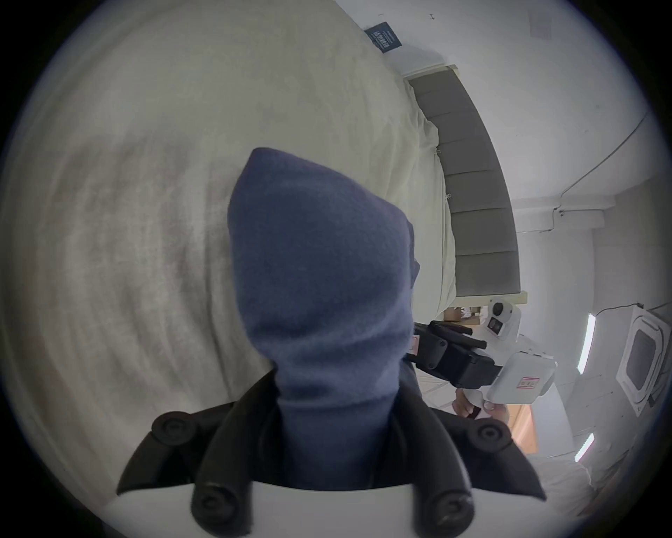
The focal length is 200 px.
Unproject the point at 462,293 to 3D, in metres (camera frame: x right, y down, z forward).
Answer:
(0.490, 0.092, 0.670)

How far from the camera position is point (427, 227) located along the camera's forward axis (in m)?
0.44

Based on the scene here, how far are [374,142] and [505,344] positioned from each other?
10.81 inches

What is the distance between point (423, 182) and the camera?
0.43 m

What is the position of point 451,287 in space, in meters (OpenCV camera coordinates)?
(0.412, 0.062, 0.633)

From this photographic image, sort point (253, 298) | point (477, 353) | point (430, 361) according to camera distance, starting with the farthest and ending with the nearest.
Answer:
point (430, 361)
point (477, 353)
point (253, 298)

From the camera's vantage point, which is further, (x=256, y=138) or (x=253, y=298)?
(x=256, y=138)

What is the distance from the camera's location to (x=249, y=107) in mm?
82

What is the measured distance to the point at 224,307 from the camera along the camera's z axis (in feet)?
0.27

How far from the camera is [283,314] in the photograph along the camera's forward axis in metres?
0.06

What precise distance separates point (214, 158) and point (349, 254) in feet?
0.26

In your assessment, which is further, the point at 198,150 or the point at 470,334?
the point at 470,334

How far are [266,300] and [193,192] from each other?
2.27 inches

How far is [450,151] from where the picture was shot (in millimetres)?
627

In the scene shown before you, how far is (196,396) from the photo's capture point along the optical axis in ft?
0.21

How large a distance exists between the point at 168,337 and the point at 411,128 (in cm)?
57.2

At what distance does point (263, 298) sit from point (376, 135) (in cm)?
26.4

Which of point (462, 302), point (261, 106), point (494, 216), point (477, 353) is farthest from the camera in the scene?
point (462, 302)

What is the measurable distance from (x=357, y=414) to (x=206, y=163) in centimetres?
11.9

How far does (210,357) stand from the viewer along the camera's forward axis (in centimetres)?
7.3

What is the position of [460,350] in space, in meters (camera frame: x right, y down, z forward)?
(0.110, 0.072, 0.145)

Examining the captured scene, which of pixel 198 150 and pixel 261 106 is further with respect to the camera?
pixel 261 106

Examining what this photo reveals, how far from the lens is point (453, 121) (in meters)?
0.60
